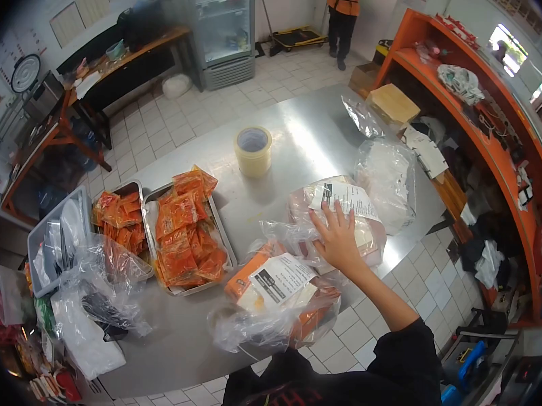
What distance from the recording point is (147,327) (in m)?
0.439

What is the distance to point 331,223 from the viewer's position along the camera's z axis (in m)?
0.424

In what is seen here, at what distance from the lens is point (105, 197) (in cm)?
52.8

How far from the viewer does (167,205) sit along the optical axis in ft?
1.719

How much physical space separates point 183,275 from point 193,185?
23.7 centimetres

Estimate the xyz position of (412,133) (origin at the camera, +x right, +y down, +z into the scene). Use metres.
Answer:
(0.999, -0.495, 1.172)

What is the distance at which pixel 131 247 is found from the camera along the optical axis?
0.483 meters

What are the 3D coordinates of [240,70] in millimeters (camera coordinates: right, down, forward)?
(-304, -1281, 1711)

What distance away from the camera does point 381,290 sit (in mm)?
333

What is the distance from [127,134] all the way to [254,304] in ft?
6.988

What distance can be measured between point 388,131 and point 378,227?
0.464 metres

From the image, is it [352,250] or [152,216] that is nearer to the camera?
[352,250]

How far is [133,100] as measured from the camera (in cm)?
175.8

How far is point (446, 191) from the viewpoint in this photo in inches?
41.80

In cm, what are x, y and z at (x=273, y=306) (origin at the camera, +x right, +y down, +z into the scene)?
(0.2, 18.4, 33.6)

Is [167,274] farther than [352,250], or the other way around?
[167,274]

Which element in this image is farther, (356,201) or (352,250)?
(356,201)

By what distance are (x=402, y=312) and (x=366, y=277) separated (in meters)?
0.110

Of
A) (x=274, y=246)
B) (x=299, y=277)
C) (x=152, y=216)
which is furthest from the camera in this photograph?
(x=152, y=216)

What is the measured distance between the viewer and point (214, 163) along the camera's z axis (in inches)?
25.17

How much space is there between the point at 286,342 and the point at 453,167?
197.8 centimetres

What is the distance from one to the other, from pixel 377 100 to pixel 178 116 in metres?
1.707

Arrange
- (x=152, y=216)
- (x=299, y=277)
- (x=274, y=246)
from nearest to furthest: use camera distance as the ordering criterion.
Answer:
1. (x=299, y=277)
2. (x=274, y=246)
3. (x=152, y=216)
